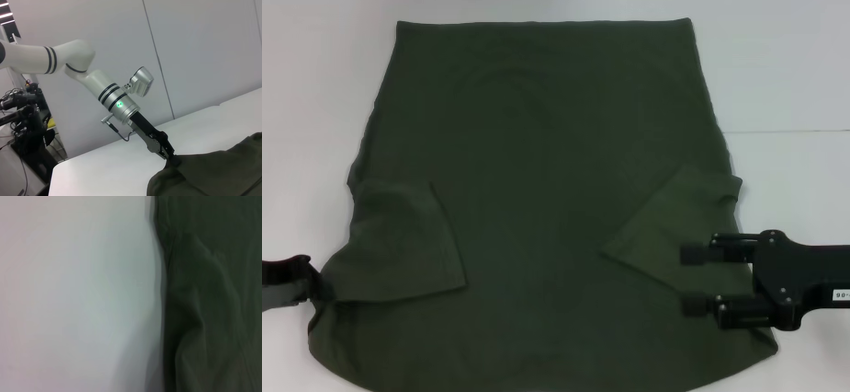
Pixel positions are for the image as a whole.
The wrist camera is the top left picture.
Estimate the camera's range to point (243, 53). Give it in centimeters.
93.6
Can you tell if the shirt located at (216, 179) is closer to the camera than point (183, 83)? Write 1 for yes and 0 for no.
1
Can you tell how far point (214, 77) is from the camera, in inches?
37.0
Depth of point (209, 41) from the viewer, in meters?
0.902
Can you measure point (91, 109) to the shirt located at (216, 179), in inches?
20.1
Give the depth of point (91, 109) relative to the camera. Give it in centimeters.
89.6
